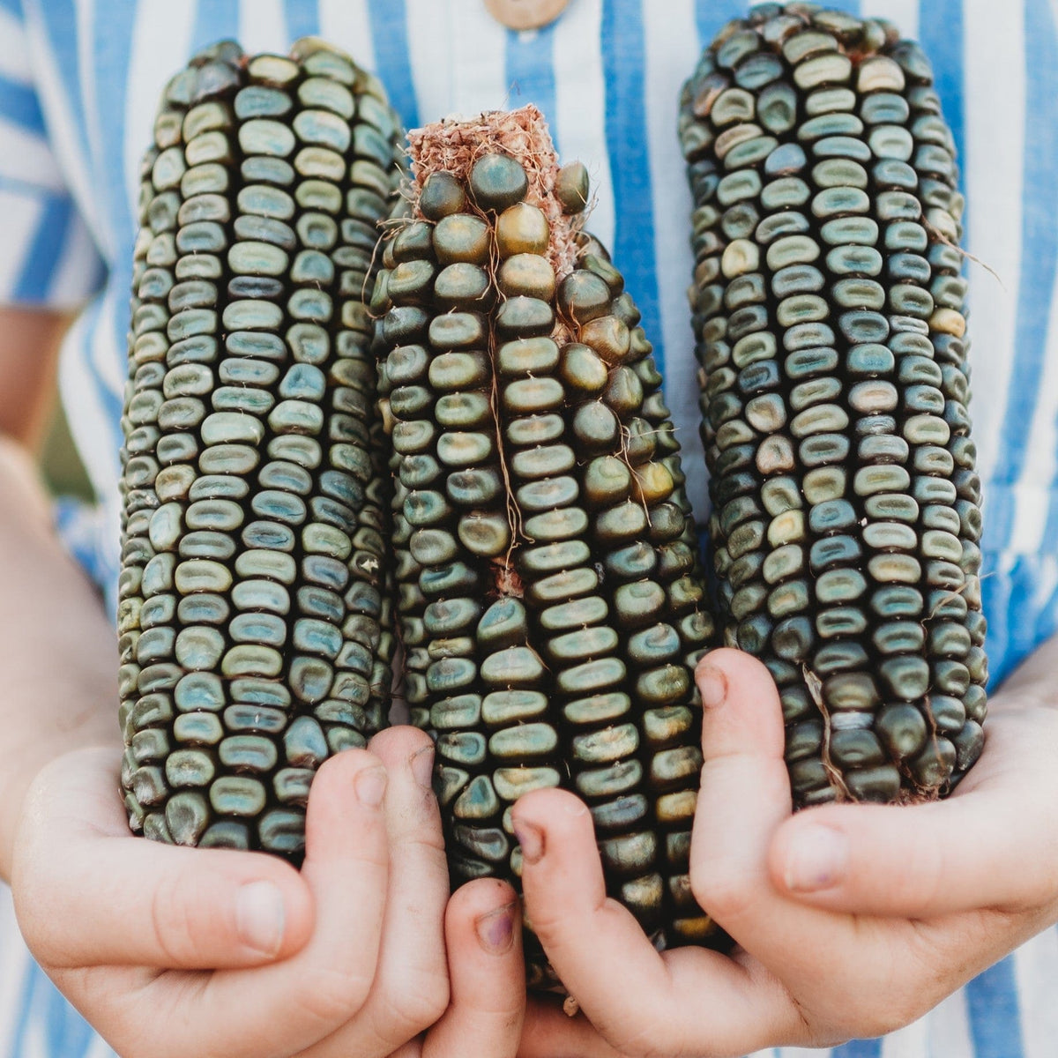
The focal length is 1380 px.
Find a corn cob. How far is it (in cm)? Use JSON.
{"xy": [536, 518], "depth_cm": 22.6}
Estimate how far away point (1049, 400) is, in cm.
29.3
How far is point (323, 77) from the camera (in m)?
0.26
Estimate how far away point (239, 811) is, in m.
0.23
